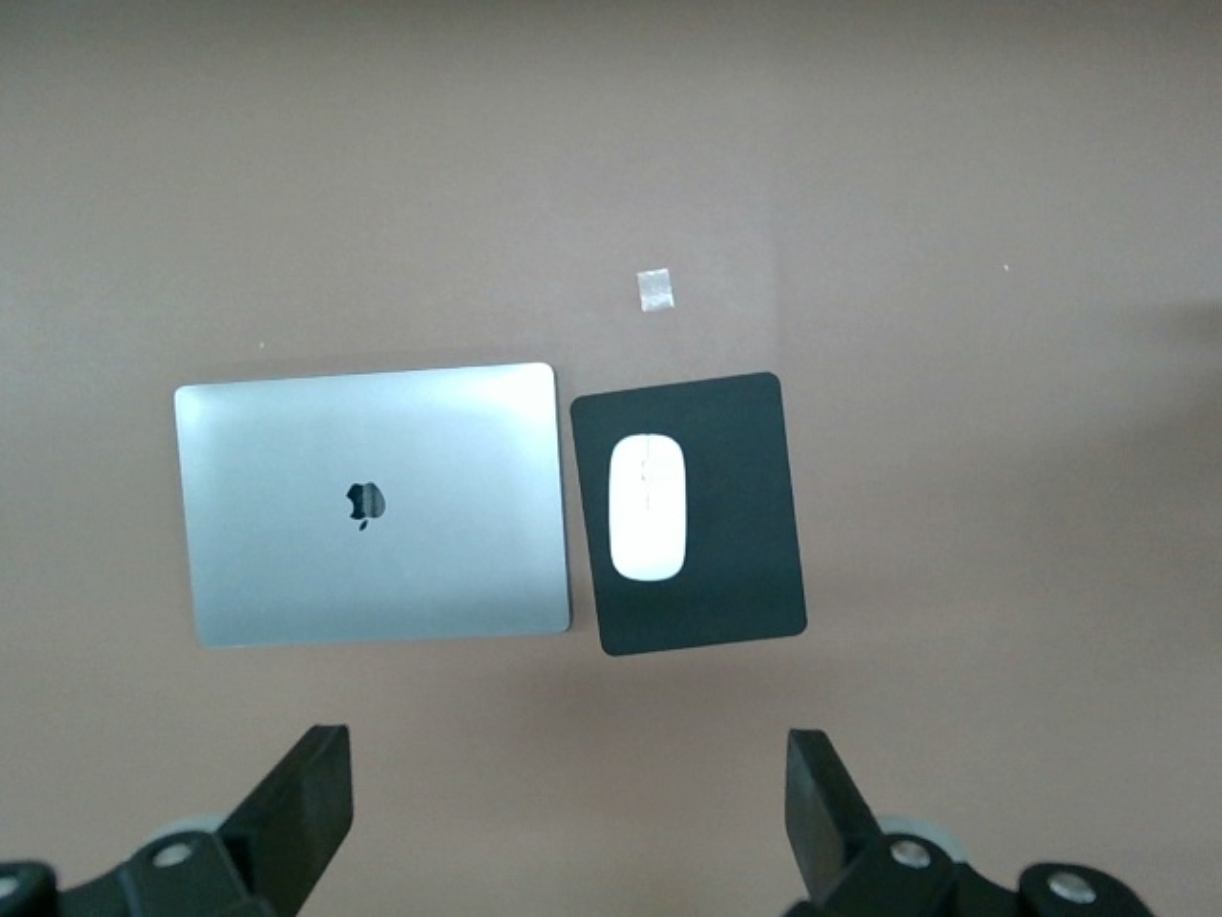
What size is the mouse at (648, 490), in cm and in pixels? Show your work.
Actual size ~ 11.3 cm
Edges: (648, 434), (648, 581)
Size in the image = 581 - 434 = 147 px
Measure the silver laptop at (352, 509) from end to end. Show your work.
Actual size ~ 30.0 cm
Edges: (186, 520), (560, 496)
Size in the image = sqrt((560 - 186)**2 + (520 - 496)**2) = 375 px
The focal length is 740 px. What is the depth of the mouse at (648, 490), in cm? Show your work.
Distance = focal length * actual size / size in the image = 740 * 11.3 / 147 = 56.9 cm
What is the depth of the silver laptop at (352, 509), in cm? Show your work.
Distance = focal length * actual size / size in the image = 740 * 30.0 / 375 = 59.2 cm
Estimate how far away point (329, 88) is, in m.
0.564
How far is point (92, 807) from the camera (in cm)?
61.7
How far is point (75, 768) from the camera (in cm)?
61.5
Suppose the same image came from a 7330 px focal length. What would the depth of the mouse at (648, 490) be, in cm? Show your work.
Distance = focal length * actual size / size in the image = 7330 * 11.3 / 147 = 563.5 cm
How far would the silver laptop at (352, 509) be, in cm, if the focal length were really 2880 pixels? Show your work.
Distance = focal length * actual size / size in the image = 2880 * 30.0 / 375 = 230.4 cm
